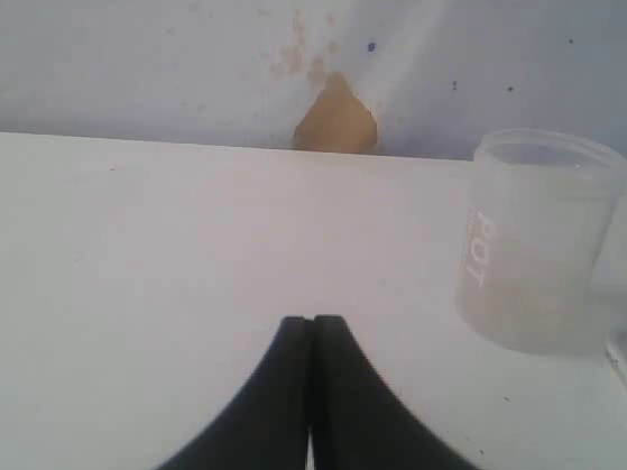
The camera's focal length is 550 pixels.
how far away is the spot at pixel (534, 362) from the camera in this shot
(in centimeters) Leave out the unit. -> 40.4
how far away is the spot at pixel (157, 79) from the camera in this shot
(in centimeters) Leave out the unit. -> 72.9
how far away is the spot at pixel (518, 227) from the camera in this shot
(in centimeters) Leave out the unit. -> 36.1
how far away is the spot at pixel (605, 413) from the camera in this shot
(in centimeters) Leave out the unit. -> 36.7
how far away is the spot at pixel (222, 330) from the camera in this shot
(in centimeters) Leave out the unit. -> 41.6
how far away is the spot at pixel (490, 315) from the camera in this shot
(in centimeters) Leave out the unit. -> 41.3
